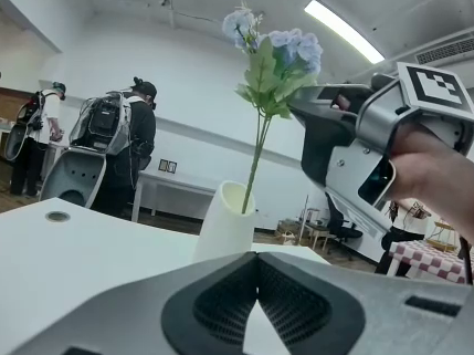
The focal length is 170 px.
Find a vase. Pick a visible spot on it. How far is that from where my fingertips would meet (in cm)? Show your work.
Where the fingertips would meet: pixel (268, 249), depth ≈ 11.0 cm
Vase: pixel (228, 229), depth ≈ 18.9 cm
Ahead = object depth − fingertip depth = 18.9 − 11.0 = 7.9 cm
Right of the fingertips ≈ -4.2 cm
Down from the fingertips ≈ 1.3 cm
Straight-line distance = √(ahead² + right² + down²) = √(7.9² + (-4.2)² + 1.3²) = 9.0 cm
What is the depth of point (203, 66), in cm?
236.1
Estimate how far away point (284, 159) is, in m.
2.979
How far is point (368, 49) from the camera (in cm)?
153.1
